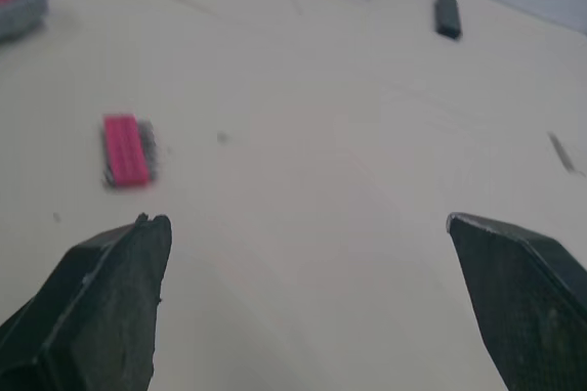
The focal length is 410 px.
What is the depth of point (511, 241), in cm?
7.4
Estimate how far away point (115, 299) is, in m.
0.067
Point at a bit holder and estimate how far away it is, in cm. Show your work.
Location: (125, 151)
Edge pixels: (104, 152), (155, 148)
Apparent size = √((155 − 104)² + (152 − 148)²) = 51 px
Real size ≈ 2.8 cm
Depth = focal length × real size / apparent size = 410 × 2.8 / 51 = 22.5 cm
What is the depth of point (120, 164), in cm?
21.7
